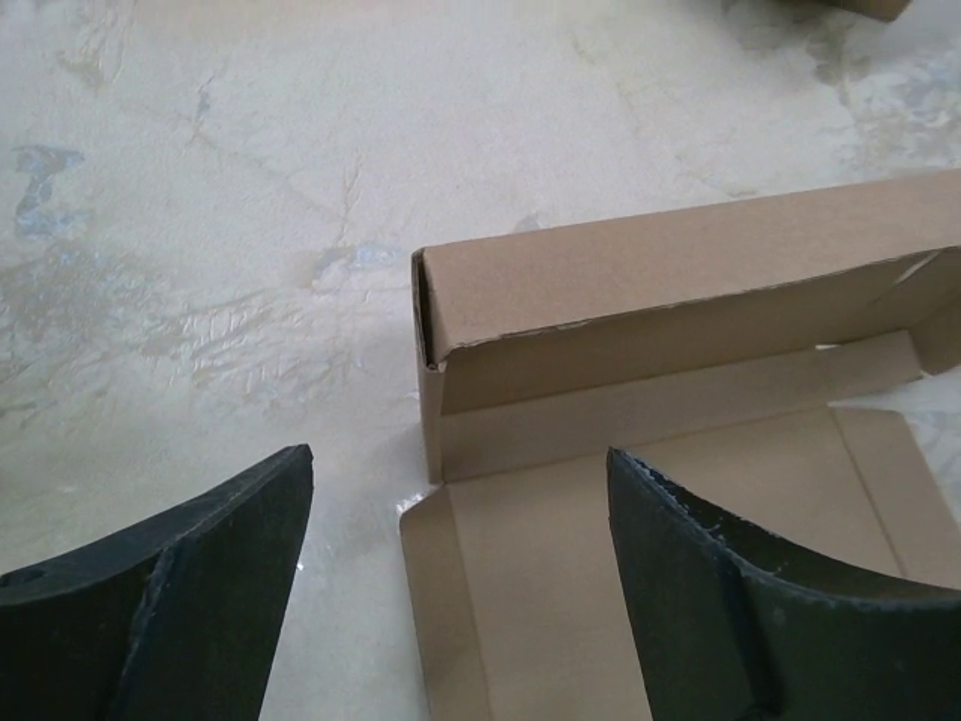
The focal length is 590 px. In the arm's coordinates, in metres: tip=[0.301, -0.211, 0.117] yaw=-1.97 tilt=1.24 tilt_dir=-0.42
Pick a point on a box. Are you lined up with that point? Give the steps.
Box: pixel (692, 338)
Where the gripper would land if lowered straight down: (452, 521)
Error right in the image ≈ 0.096 m
Error up in the image ≈ 0.068 m
Image right, in the arm's axes = (cos(yaw), sin(yaw)) = (cos(-1.97), sin(-1.97)) = (-0.389, -0.921)
Image up, in the arm's axes = (-sin(yaw), cos(yaw)) = (0.921, -0.389)
Move = error right * image right + error up * image up = 0.096 * (-0.389, -0.921) + 0.068 * (0.921, -0.389) = (0.025, -0.115) m
New position = tip + move = (0.301, -0.211) + (0.025, -0.115) = (0.326, -0.326) m
Distance to move = sqrt(0.025^2 + (-0.115)^2) = 0.118 m
Lined up (within 0.02 m)? 0.118 >= 0.02, so no
